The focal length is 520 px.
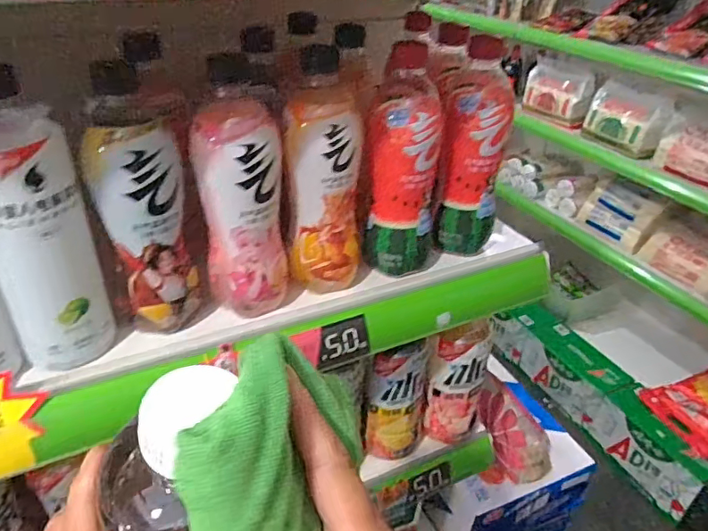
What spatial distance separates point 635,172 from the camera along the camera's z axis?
1.763 metres

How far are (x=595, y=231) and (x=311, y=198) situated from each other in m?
1.782

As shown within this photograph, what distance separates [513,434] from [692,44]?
143.3 centimetres

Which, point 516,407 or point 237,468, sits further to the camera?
point 516,407

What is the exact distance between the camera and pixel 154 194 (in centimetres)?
36.7

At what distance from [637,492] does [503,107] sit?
67.98 inches

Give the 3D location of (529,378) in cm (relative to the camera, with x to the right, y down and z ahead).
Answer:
(68.0, 43.8, 205.4)

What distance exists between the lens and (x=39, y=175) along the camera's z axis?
32.4cm

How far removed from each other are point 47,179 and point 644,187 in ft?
6.060

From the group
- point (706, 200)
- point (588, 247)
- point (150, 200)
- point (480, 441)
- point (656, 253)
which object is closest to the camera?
point (150, 200)

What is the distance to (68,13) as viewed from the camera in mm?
384

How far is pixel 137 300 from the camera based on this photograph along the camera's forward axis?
40.7 cm

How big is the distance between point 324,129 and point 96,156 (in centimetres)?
16.4

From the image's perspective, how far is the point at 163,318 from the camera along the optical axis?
0.414 m

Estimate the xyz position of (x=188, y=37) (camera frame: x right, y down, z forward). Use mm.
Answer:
(-140, -193, 435)

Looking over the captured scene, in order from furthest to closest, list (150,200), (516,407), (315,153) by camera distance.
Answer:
(516,407) → (315,153) → (150,200)

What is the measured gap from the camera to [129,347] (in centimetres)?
42.1

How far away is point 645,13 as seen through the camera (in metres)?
1.696

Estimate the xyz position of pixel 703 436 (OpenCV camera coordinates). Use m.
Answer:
(1.004, 0.493, 1.547)

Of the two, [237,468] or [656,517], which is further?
[656,517]

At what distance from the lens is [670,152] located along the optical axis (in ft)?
5.254

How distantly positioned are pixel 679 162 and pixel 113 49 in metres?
1.643
